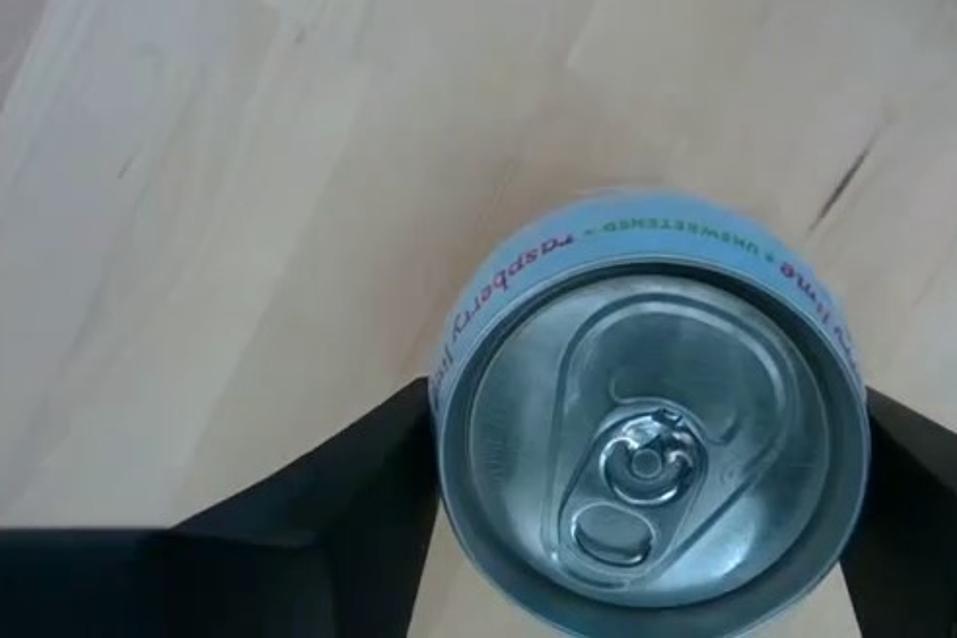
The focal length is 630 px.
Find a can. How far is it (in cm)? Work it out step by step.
Position in the image: (646, 386)
Opposite edges: (435, 418), (864, 409)
Apparent span = √((864 - 435)² + (418 - 409)²) = 429 px
Real span ≈ 5.5 cm
Distance from the camera = focal length · real span / apparent span = 630 · 5.5 / 429 = 8.1 cm
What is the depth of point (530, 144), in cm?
19.1
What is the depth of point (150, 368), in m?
0.194
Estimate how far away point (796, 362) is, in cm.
7.9
